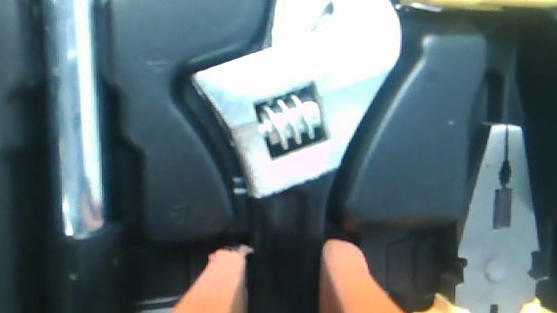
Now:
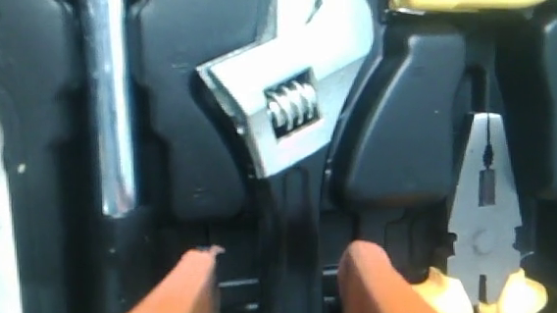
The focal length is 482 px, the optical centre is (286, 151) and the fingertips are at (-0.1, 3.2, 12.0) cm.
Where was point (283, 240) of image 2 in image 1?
[275, 266]
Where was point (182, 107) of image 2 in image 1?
[159, 111]
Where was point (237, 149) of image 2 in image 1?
[224, 161]
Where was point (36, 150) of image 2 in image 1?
out of view
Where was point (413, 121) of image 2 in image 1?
[425, 133]
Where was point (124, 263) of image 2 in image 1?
[87, 291]
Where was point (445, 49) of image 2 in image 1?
[464, 52]
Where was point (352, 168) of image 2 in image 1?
[353, 184]
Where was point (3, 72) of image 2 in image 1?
out of view
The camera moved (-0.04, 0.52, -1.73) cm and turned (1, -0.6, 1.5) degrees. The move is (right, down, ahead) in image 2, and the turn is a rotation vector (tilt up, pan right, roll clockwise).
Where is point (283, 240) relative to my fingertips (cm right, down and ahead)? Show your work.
In image 1: (275, 266)
Lens distortion: small
Without the rotation = (275, 266) rotated by (-1, 0.6, -1.5) degrees = (283, 275)
Parallax in y = 275 - 240 = 35 px
Pixels from centre = 275 - 151 = 124 px
Depth = (focal length · move down - pixels from centre · move ahead) / parallax = (482 · 0.52 - 124 · (-1.73)) / 35 = (250.64 - (-214.52)) / 35 = 465.16 / 35 = 13.3 cm
Right of the camera = (x - centre x) · depth / focal length = (283 - 286) · 13.3 / 482 = -0.1 cm
Down from the camera = (y - centre y) · depth / focal length = (240 - 151) · 13.3 / 482 = 2.5 cm
Offset = (right, down, depth) - fingertips = (-0.1, 2.5, 13.3) - (-0.1, 3.2, 12.0) = (0.0, -0.7, 1.3) cm
Between the fingers? maybe
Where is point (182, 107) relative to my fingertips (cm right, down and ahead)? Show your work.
In image 1: (159, 111)
Lens distortion: small
Without the rotation = (159, 111) rotated by (-1, 0.6, -1.5) degrees = (164, 123)
Parallax in x = 164 - 182 = -18 px
Pixels from centre = 164 - 286 = -122 px
Depth = (focal length · move right - pixels from centre · move ahead) / parallax = (482 · (-0.04) - (-122) · (-1.73)) / (-18) = (-19.28 - 211.06) / (-18) = -230.34 / (-18) = 12.8 cm
Right of the camera = (x - centre x) · depth / focal length = (182 - 286) · 12.8 / 482 = -2.8 cm
Down from the camera = (y - centre y) · depth / focal length = (107 - 151) · 12.8 / 482 = -1.2 cm
Offset = (right, down, depth) - fingertips = (-2.8, -1.2, 12.8) - (-0.1, 3.2, 12.0) = (-2.7, -4.4, 0.8) cm
Between the fingers? no
